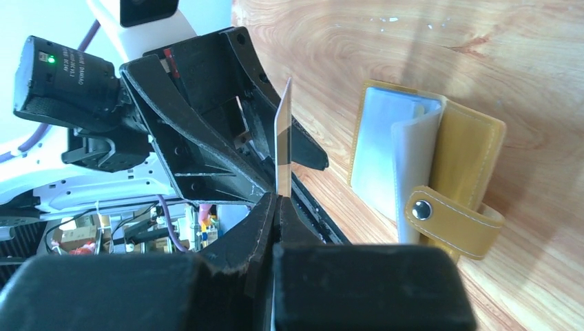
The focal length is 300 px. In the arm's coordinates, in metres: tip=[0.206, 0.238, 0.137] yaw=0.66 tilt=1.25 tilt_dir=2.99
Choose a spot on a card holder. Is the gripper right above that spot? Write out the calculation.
Card holder: pixel (426, 143)
Going straight down, the gripper lands at: (401, 184)
Gap right in the picture ≈ 0.007 m
Gap up in the picture ≈ 0.026 m
Picture right, in the arm's axes = (cos(yaw), sin(yaw)) = (cos(0.66), sin(0.66)) = (0.790, 0.613)
Picture up, in the arm's axes = (-sin(yaw), cos(yaw)) = (-0.613, 0.790)
Move = gap right × picture right + gap up × picture up = 0.007 × (0.790, 0.613) + 0.026 × (-0.613, 0.790) = (-0.010, 0.025) m
Target = tip + move = (0.206, 0.238) + (-0.010, 0.025) = (0.196, 0.263) m
Distance to move = √((-0.010)² + 0.025²) = 0.027 m
Lined up (within 0.02 m)? 0.027 ≥ 0.02, so no
